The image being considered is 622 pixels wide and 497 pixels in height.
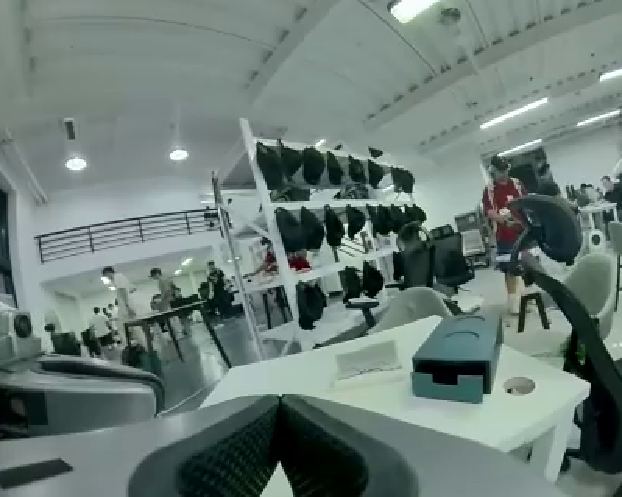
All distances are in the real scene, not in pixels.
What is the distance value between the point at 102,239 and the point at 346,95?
690.6 centimetres

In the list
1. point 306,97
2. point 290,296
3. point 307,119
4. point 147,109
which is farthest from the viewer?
point 307,119

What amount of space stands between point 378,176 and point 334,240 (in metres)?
0.94

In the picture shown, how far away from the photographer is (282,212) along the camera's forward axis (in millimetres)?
1304

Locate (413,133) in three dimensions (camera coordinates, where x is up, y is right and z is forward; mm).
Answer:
(2161, 1925, 4160)

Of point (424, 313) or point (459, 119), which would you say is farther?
point (459, 119)

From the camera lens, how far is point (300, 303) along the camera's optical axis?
1.22 m

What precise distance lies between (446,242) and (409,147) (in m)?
2.47

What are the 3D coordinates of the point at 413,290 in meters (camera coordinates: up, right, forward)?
(-0.233, 0.603, 1.324)

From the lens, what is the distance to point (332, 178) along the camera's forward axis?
174.0cm

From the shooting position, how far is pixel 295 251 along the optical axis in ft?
4.33

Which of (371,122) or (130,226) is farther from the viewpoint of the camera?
(130,226)

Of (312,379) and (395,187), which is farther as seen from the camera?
(395,187)

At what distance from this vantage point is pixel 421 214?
253.2cm

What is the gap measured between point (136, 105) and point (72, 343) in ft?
19.32

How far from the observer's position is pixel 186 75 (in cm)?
170.2

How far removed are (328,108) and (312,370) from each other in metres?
3.18

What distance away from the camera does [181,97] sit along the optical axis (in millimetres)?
1915

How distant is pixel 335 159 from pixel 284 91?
131.0cm

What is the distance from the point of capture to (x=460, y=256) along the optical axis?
3128mm

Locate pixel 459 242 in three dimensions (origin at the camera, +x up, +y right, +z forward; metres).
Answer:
(0.131, 2.122, 3.182)

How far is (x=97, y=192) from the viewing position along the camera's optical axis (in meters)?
5.22

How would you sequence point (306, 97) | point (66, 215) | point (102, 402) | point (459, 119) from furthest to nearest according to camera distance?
1. point (66, 215)
2. point (459, 119)
3. point (306, 97)
4. point (102, 402)
